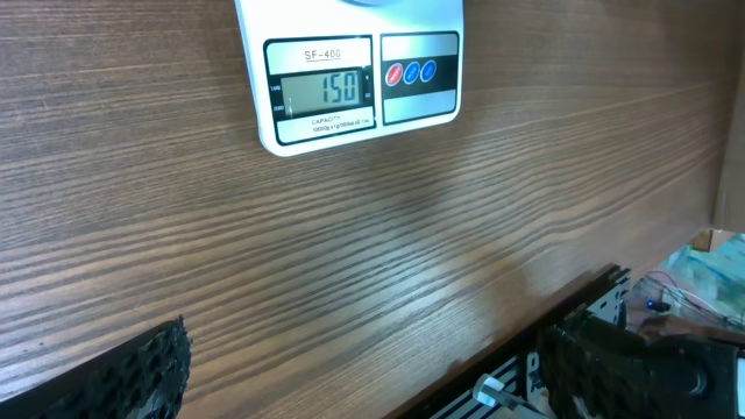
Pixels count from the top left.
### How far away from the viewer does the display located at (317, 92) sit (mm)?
212mm

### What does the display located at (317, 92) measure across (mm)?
19mm

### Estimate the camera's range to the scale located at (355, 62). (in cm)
21.9cm

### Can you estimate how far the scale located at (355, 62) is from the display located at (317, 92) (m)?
0.030m

